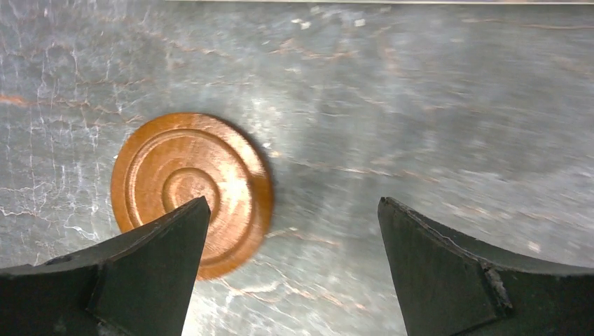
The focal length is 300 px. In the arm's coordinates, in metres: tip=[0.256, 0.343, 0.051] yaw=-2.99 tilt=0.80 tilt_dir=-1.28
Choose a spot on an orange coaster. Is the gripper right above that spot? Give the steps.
Orange coaster: pixel (188, 159)
Spot straight below the gripper: (302, 189)
Gap right in the picture ≈ -0.071 m
Gap up in the picture ≈ 0.019 m
Picture right, in the arm's axes = (cos(yaw), sin(yaw)) = (cos(-2.99), sin(-2.99)) = (-0.989, -0.151)
Picture up, in the arm's axes = (-sin(yaw), cos(yaw)) = (0.151, -0.989)
Move = gap right × picture right + gap up × picture up = -0.071 × (-0.989, -0.151) + 0.019 × (0.151, -0.989) = (0.073, -0.008) m
Goal = tip + move = (0.256, 0.343) + (0.073, -0.008) = (0.329, 0.335) m
Distance to move = √(0.073² + (-0.008)²) = 0.073 m
Lined up (within 0.02 m)? 0.073 ≥ 0.02, so no
